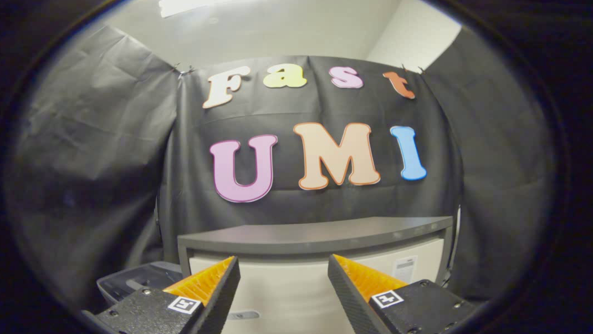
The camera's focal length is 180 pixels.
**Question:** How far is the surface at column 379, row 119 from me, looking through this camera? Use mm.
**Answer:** About 488 mm

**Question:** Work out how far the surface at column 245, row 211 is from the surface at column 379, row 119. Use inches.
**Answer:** About 19.0 in

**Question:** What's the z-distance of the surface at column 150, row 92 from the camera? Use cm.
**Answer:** About 57.6 cm

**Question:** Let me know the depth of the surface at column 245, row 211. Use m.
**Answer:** About 0.437 m

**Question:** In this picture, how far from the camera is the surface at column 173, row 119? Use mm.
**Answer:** About 556 mm

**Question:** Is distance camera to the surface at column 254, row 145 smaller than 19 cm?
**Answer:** No

